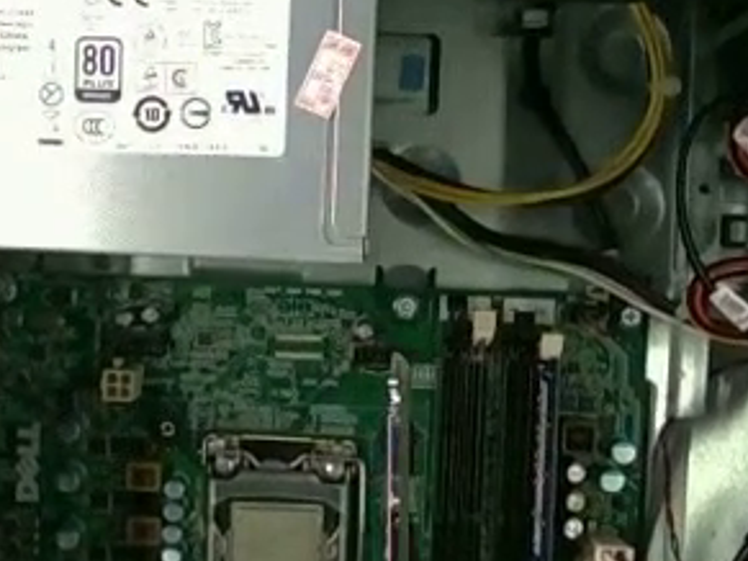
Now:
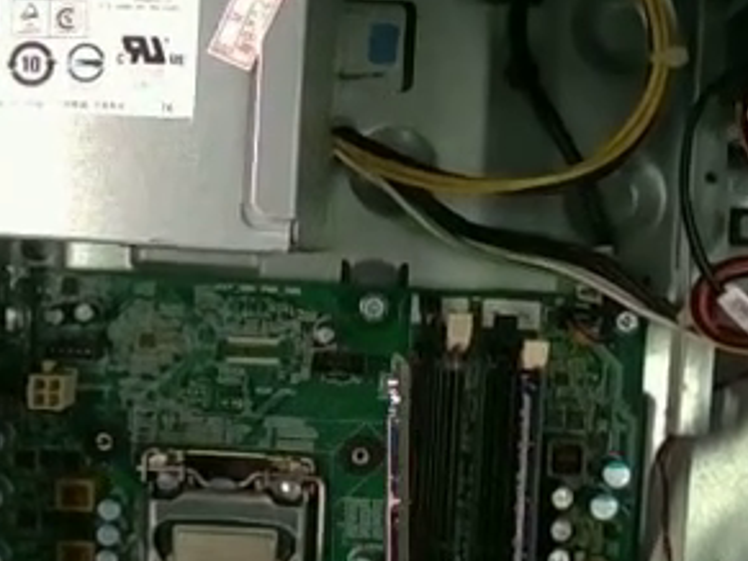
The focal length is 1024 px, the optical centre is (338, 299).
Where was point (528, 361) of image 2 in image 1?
[545, 352]
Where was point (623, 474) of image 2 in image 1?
[629, 452]
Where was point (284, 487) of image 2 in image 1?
[328, 467]
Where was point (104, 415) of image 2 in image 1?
[167, 406]
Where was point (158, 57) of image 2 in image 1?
[254, 108]
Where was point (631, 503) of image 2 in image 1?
[636, 477]
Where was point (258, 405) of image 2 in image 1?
[304, 394]
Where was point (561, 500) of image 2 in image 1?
[575, 475]
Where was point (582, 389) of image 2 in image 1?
[592, 377]
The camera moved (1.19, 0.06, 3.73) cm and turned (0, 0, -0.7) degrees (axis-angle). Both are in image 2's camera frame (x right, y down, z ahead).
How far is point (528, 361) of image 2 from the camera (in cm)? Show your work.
In image 1: (545, 352)
Lens distortion: small
Corrected for the turn = (545, 352) rotated by (0, 0, 0.7) degrees = (544, 355)
Parallax in x = 544 - 528 = 16 px
Pixels from centre = 544 - 338 = 206 px
Depth = (focal length * move right - pixels from centre * move ahead) / parallax = (1024 * 1.19 - 206 * 3.73) / 16 = (1218.56 - 768.38) / 16 = 450.18 / 16 = 28.1 cm
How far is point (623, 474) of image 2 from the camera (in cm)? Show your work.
In image 1: (629, 452)
Lens distortion: small
Corrected for the turn = (629, 452) rotated by (0, 0, 0.7) degrees = (627, 456)
Parallax in y = 456 - 474 = -18 px
Pixels from centre = 456 - 299 = 157 px
Depth = (focal length * move down - pixels from centre * move ahead) / parallax = (1024 * 0.06 - 157 * 3.73) / (-18) = (61.44 - 585.61) / (-18) = -524.17 / (-18) = 29.1 cm
